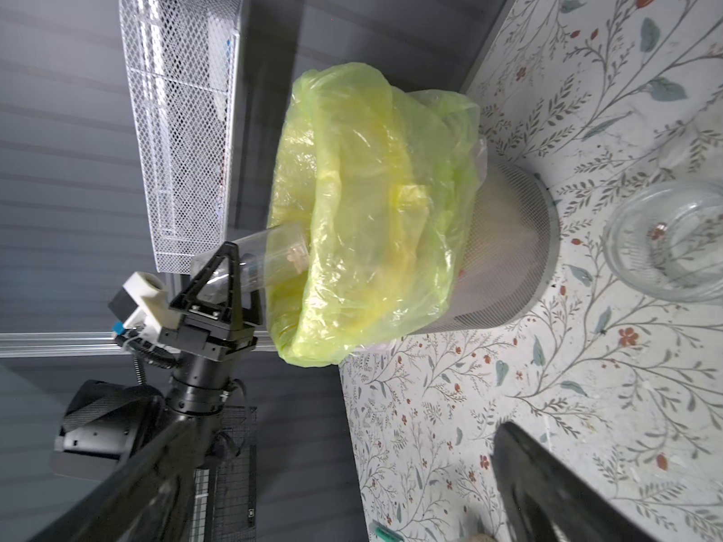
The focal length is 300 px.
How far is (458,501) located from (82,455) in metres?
0.471

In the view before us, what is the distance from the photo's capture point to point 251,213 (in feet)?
2.028

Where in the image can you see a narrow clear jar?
(265, 253)

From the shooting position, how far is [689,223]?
0.257m

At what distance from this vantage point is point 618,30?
307 mm

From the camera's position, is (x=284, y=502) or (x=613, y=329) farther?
(x=284, y=502)

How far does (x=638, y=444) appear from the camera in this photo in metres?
0.279

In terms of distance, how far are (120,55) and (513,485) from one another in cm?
56.9

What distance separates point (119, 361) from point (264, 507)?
0.519 m

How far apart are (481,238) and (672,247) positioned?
5.79 inches

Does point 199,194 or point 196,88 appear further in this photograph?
point 199,194

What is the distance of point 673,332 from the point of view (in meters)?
0.263

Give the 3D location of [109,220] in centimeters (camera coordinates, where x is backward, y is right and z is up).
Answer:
(-55.9, -48.4, 9.1)

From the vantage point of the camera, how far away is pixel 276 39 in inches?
16.29

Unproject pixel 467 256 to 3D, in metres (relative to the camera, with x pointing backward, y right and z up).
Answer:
(-0.292, 0.099, 0.013)

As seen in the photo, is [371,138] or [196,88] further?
[196,88]

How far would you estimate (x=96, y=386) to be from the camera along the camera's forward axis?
0.867ft

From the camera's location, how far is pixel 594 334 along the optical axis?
0.314 meters
